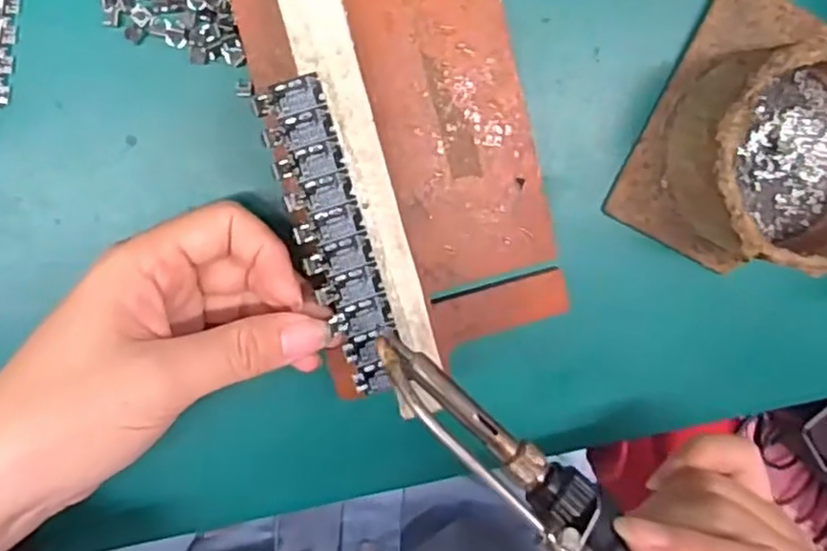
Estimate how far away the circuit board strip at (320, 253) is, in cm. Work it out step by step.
Edges: (282, 82), (379, 392)
True span ≈ 10.8 cm
Span in the image = √((379 − 282)² + (392 − 82)²) = 325 px
Focal length ≈ 680 px
Distance from the camera = focal length × true span ÷ span in the image = 680 × 10.8 ÷ 325 = 22.6 cm
